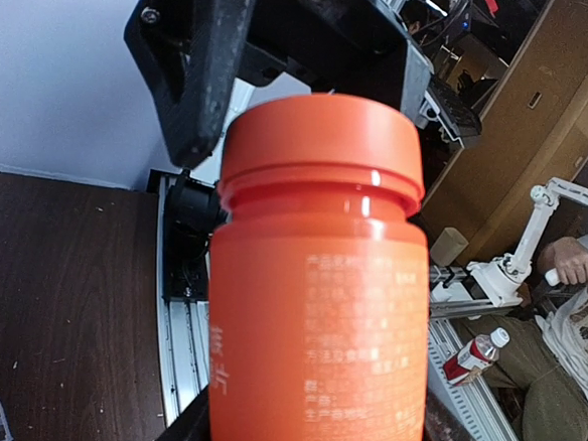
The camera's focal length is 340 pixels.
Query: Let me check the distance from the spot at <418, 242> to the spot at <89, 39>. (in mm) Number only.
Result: 620
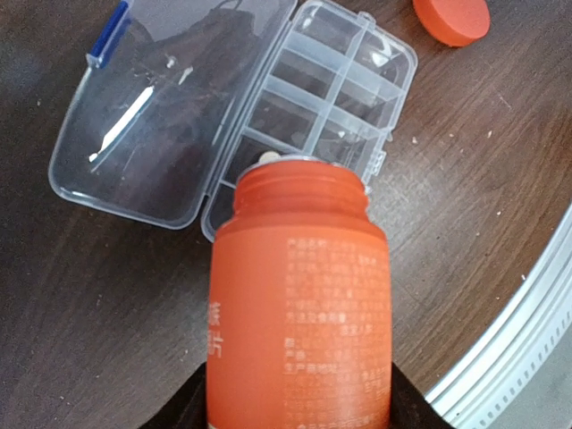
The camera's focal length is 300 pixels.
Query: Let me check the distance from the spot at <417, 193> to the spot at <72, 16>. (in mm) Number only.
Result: 223
